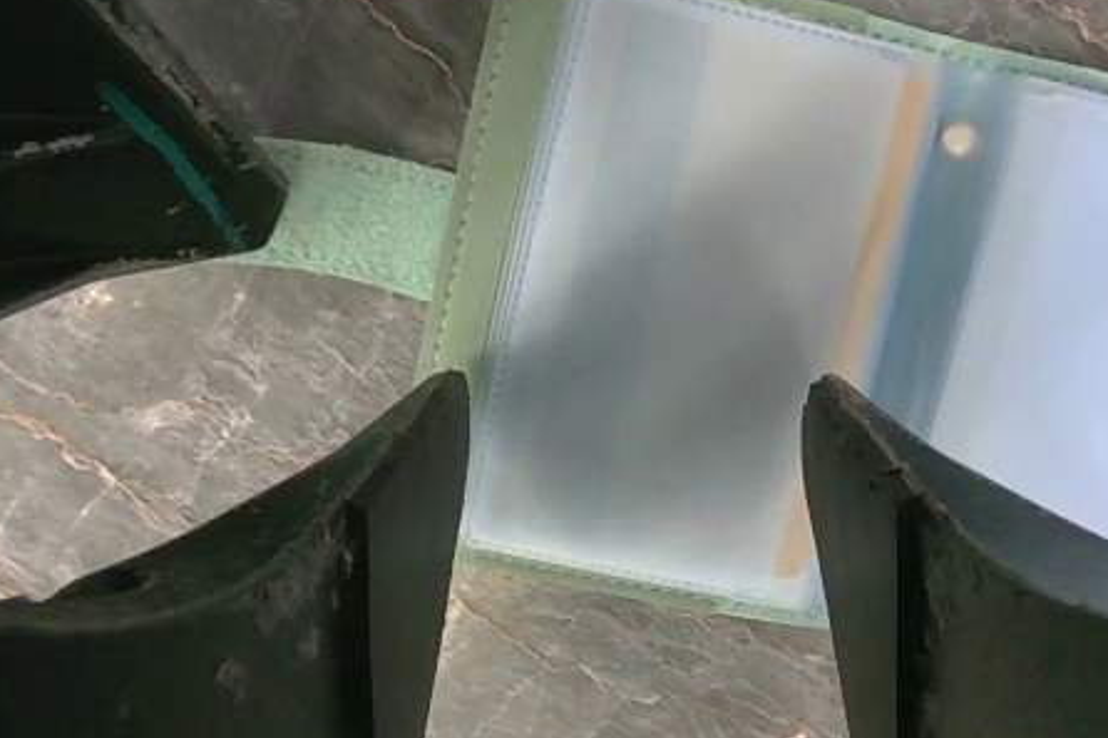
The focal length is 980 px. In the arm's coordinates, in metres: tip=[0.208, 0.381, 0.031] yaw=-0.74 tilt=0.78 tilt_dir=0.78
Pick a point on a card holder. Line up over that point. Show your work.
Card holder: pixel (925, 284)
Where the gripper would land: (628, 377)
Gap right in the picture ≈ 0.049 m
Gap up in the picture ≈ 0.016 m
Picture right, in the arm's axes = (cos(yaw), sin(yaw)) = (cos(-0.74), sin(-0.74)) = (0.738, -0.674)
Picture up, in the arm's axes = (-sin(yaw), cos(yaw)) = (0.674, 0.738)
Move = gap right × picture right + gap up × picture up = 0.049 × (0.738, -0.674) + 0.016 × (0.674, 0.738) = (0.047, -0.021) m
Goal = tip + move = (0.208, 0.381) + (0.047, -0.021) = (0.255, 0.360) m
Length of the move = √(0.047² + (-0.021)²) = 0.051 m
Lined up to begin with (within 0.02 m)? 0.051 ≥ 0.02, so no
